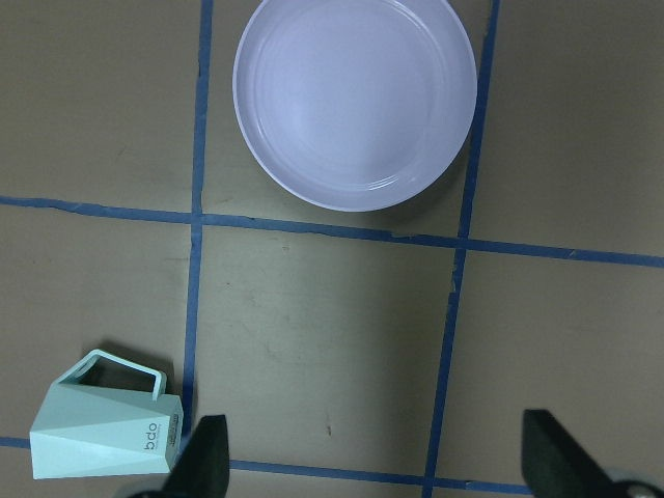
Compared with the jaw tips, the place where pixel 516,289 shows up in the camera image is higher.
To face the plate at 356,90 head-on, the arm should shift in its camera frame up.
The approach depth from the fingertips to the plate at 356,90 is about 27.6 centimeters.
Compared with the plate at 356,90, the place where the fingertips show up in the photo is lower.
